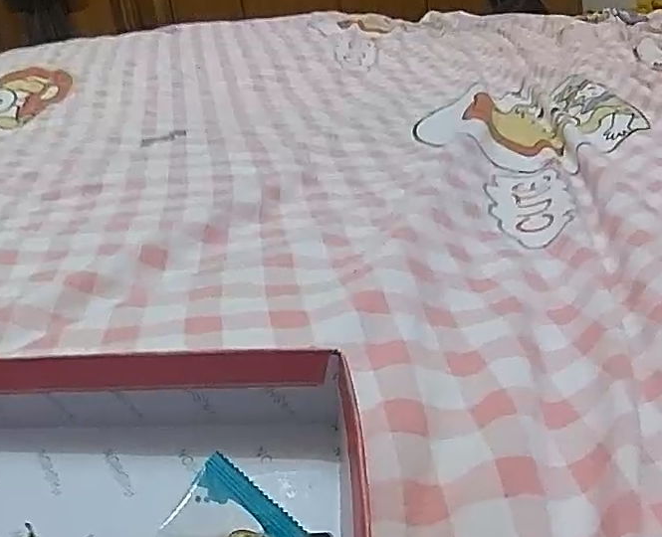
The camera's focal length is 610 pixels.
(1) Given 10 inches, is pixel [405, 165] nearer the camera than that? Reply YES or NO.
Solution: NO
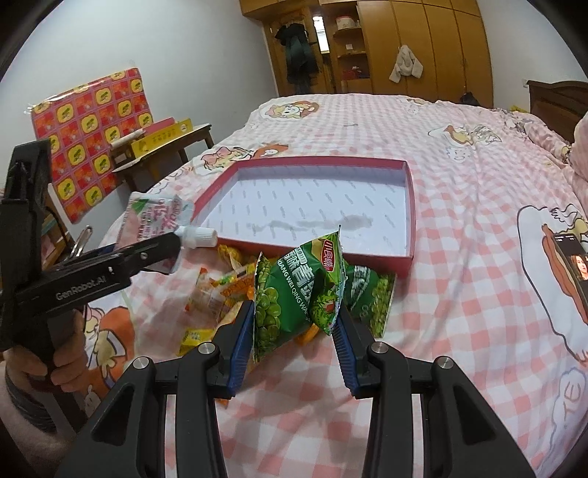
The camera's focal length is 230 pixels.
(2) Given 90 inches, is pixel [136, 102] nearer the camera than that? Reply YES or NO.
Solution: YES
